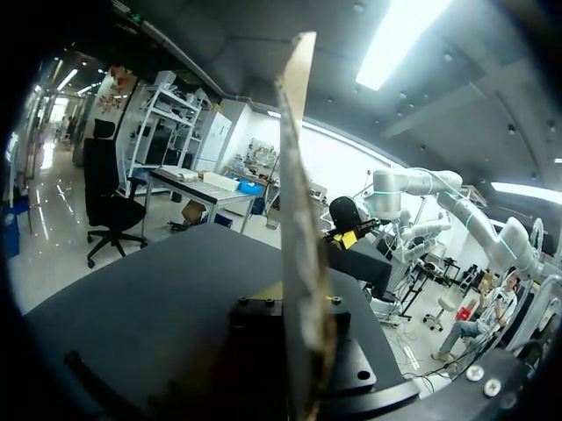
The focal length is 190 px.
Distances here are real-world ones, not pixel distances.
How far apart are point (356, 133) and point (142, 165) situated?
4.507 m

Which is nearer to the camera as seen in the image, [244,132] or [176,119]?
[176,119]

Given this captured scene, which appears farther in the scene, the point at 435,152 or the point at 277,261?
the point at 435,152

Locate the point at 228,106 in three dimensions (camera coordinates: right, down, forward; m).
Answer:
(-1.531, -2.805, 3.900)

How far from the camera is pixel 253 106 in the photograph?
13.605ft

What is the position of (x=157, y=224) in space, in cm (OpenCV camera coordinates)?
(-163.0, 8.8, 187.1)

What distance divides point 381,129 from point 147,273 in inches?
199.62

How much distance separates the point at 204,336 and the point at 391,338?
192.9 centimetres

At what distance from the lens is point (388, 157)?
4179 millimetres

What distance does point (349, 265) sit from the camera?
1.188m

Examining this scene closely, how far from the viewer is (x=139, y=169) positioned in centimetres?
195.9

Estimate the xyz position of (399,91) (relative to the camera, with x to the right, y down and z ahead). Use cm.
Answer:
(185.9, -212.6, 216.8)

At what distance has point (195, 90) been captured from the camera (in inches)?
101.76

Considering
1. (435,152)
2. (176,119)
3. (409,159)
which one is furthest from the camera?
(409,159)

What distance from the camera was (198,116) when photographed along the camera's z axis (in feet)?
9.039

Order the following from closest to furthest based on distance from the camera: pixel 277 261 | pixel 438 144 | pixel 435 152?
1. pixel 277 261
2. pixel 438 144
3. pixel 435 152

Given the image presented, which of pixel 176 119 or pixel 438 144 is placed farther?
pixel 438 144

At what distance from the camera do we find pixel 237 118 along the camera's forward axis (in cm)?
397.1

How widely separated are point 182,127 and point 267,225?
255.9cm

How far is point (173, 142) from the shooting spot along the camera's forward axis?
2682 mm

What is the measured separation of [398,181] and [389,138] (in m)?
4.390

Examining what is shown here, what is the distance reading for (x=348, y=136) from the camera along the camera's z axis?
4119 millimetres

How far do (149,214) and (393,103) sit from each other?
14.711 ft
